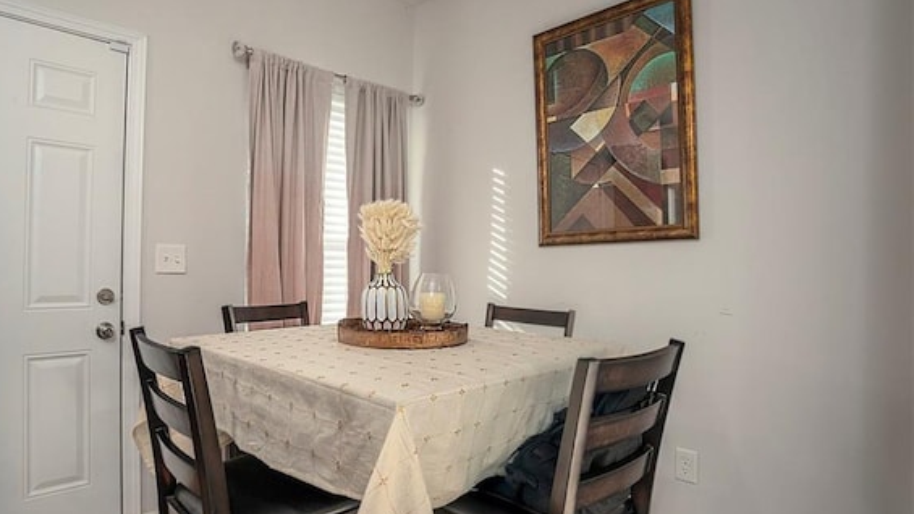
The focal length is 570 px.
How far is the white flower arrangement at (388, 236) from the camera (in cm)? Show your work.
Opposite edges: (388, 199), (388, 272)
Physical size ≈ 22.1 cm
Apparent size = 272 - 199 = 73 px
Distance = focal length · physical size / apparent size = 570 · 22.1 / 73 = 172.6 cm
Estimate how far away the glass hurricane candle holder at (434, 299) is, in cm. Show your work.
Opposite edges: (434, 272), (434, 325)
Physical size ≈ 16.8 cm
Apparent size = 325 - 272 = 53 px
Distance = focal length · physical size / apparent size = 570 · 16.8 / 53 = 180.7 cm
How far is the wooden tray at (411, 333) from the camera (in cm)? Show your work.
Opposite edges: (337, 332), (468, 338)
Physical size ≈ 37.5 cm
Apparent size = √((468 - 337)² + (338 - 332)²) = 131 px
Distance = focal length · physical size / apparent size = 570 · 37.5 / 131 = 163.2 cm
